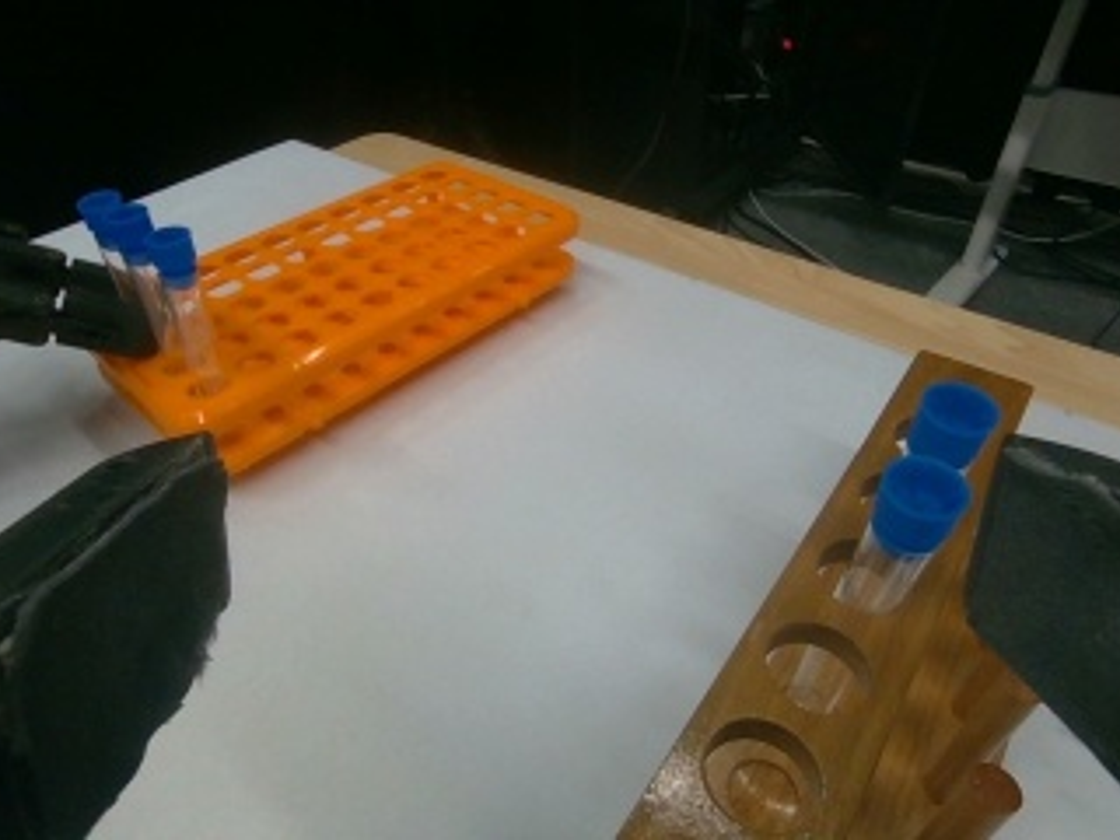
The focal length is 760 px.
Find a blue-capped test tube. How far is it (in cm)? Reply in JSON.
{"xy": [169, 239], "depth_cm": 27.9}
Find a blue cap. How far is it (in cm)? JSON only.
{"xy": [922, 498], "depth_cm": 15.3}
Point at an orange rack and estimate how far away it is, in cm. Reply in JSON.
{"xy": [351, 292], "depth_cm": 37.0}
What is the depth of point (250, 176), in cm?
60.5
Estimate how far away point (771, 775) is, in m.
0.21
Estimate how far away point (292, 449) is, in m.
0.36
